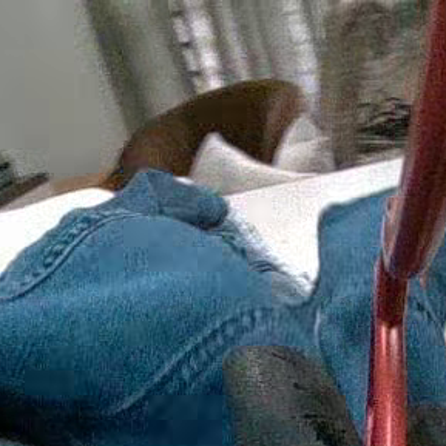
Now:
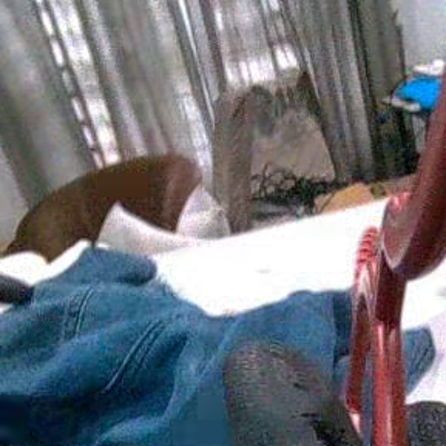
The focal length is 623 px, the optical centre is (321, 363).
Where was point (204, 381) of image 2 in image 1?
hidden
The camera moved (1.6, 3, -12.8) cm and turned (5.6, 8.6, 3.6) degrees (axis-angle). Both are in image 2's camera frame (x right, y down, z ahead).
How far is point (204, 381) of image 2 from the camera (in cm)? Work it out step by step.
Match in image 1: hidden, so can't triangulate
Estimated depth ≈ 28.9 cm
